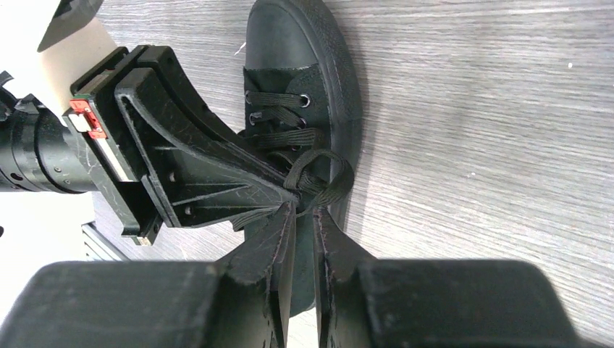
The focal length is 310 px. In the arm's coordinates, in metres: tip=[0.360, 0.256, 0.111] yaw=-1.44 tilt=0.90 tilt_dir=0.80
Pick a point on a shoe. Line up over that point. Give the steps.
Shoe: pixel (303, 104)
Where the gripper would land: (387, 175)
Error right in the image ≈ -0.043 m
Error up in the image ≈ 0.049 m
Image right, in the arm's axes = (cos(yaw), sin(yaw)) = (cos(-1.44), sin(-1.44)) = (0.130, -0.991)
Image up, in the arm's axes = (-sin(yaw), cos(yaw)) = (0.991, 0.130)
Move = error right × image right + error up × image up = -0.043 × (0.130, -0.991) + 0.049 × (0.991, 0.130) = (0.043, 0.049) m
New position = tip + move = (0.360, 0.256) + (0.043, 0.049) = (0.403, 0.305) m
Length of the move = √(0.043² + 0.049²) = 0.065 m
Already lined up (within 0.02 m)? 0.065 ≥ 0.02, so no
